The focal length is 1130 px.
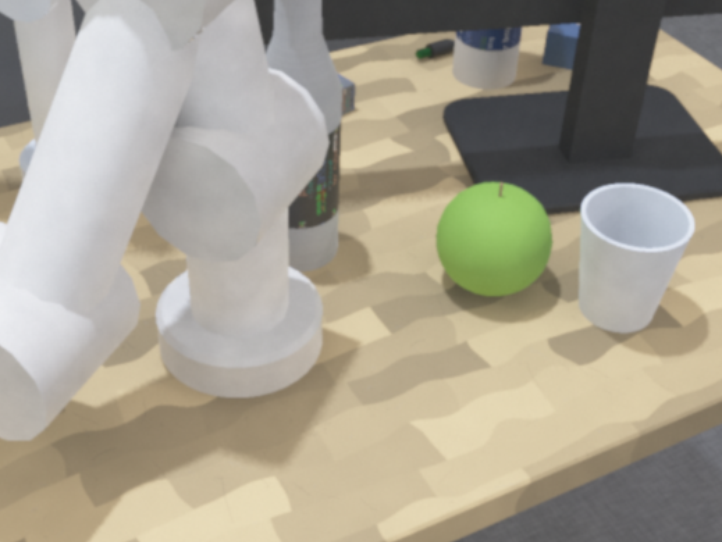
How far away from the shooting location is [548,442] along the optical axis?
2.328ft

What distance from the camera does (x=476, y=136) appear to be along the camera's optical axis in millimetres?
960

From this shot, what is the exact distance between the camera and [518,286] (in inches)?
30.99

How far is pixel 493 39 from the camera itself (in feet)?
3.305

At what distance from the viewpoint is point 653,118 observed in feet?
3.256

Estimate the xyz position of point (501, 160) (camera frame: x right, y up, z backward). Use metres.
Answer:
(0.116, 0.092, -0.933)

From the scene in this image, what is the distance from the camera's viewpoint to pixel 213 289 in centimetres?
70.0

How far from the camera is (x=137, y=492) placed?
668 mm

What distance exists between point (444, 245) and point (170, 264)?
204 millimetres

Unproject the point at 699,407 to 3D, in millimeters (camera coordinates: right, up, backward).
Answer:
(222, -90, -738)

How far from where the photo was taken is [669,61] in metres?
1.094

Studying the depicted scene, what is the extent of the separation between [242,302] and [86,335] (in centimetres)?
12.0

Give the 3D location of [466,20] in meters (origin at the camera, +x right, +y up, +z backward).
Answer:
(0.081, 0.191, -0.857)

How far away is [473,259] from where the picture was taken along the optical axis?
771mm
